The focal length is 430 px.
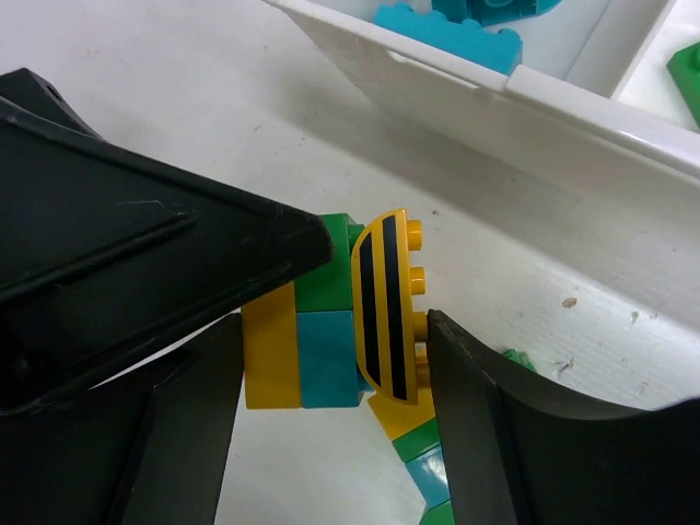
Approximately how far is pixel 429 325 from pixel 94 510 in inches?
3.95

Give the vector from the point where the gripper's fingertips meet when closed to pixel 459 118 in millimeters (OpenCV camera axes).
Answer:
(43, -71, 3)

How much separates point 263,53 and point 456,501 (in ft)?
0.773

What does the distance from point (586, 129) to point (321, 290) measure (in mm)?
87

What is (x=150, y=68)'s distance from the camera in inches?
10.56

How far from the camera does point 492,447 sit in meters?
0.079

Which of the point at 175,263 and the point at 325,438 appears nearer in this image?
the point at 175,263

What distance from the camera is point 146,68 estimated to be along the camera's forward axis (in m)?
0.269

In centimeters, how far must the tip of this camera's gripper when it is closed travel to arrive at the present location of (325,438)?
9.6

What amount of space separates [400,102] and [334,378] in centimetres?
11.3

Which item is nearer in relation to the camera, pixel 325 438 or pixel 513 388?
pixel 513 388

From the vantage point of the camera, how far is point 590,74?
0.182 m

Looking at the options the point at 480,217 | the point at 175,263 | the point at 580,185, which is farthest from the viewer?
the point at 480,217

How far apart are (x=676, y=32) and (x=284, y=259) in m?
0.185

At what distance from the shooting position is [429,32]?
17.4 centimetres

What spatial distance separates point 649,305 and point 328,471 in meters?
0.164

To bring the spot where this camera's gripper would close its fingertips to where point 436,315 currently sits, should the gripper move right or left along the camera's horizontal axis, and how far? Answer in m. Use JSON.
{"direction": "right", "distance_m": 0.032}

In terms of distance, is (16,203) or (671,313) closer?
(16,203)

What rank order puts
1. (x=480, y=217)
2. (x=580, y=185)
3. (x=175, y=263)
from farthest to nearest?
(x=480, y=217), (x=580, y=185), (x=175, y=263)

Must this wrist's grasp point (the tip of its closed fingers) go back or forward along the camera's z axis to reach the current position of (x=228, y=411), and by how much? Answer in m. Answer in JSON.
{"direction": "back", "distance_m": 0.026}

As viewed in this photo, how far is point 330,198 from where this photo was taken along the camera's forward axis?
0.222 metres

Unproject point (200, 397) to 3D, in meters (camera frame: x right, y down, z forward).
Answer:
(-0.036, 0.031, 0.102)

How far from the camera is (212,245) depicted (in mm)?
104

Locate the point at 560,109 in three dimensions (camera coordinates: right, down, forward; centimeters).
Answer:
(4.9, -3.7, 10.1)

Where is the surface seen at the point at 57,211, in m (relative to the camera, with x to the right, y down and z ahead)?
(-0.064, -0.012, 0.093)

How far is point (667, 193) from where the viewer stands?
0.116 m

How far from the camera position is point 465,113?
0.465ft
